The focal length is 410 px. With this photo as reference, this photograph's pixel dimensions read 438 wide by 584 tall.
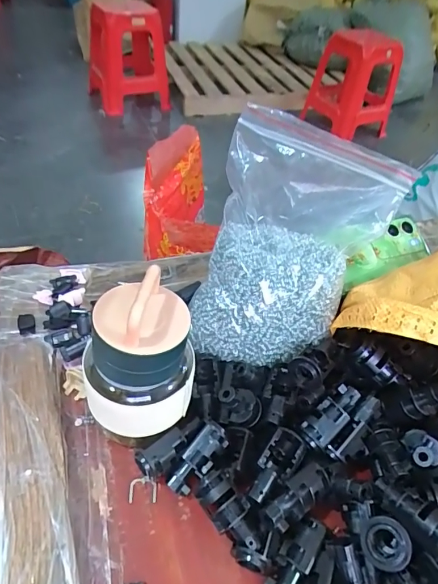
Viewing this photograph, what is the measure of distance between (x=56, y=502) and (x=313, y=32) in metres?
2.57

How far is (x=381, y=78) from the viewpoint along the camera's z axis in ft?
7.28

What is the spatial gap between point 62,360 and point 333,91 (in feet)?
7.55

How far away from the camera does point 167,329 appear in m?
0.26

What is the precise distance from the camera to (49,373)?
1.101ft

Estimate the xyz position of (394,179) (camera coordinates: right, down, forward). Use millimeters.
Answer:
(149, -96, 353)

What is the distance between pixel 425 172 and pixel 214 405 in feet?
2.77

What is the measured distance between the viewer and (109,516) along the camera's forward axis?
0.28m

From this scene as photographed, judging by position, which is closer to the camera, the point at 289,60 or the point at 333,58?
the point at 333,58

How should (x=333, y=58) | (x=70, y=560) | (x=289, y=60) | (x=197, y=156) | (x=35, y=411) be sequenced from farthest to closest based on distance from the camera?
(x=289, y=60) → (x=333, y=58) → (x=197, y=156) → (x=35, y=411) → (x=70, y=560)

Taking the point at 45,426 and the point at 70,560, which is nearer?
the point at 70,560

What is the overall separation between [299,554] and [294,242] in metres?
0.23

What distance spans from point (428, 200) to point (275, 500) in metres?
0.86

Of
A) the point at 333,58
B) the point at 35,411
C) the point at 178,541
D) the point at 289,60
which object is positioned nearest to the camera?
the point at 178,541

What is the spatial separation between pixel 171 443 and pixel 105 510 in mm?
61

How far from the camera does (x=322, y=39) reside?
232.4cm

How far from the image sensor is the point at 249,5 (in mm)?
2313

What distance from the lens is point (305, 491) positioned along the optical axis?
0.892 ft

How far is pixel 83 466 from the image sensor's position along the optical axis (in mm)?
299

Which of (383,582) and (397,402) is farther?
(397,402)

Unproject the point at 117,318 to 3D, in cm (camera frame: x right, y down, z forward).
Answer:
(-6.2, 1.7, 25.3)

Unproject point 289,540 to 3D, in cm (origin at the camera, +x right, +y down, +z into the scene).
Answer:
(4.5, 15.9, 26.5)

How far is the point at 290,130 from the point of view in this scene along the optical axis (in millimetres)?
311
